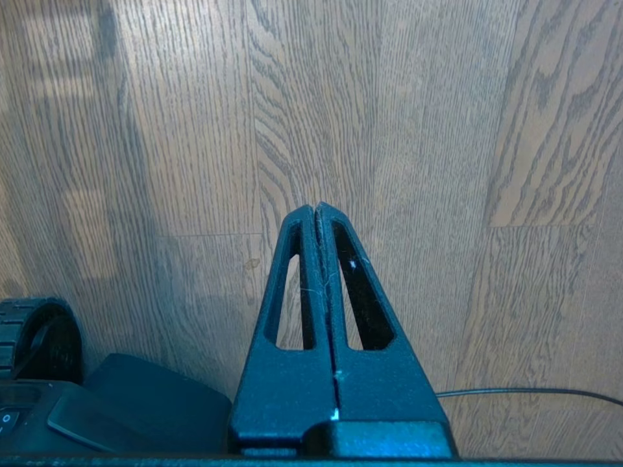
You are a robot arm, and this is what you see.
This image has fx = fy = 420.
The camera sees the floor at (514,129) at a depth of 17 inches.
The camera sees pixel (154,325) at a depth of 21 inches.
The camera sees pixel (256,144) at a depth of 17 inches.
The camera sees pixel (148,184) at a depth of 18 inches.
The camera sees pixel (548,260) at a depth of 20 inches.
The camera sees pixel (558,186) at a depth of 18 inches.
